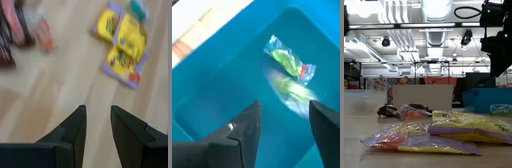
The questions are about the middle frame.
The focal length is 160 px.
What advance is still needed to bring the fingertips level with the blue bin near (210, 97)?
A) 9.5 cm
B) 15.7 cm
A) 9.5 cm
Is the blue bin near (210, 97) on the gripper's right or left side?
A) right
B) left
B) left
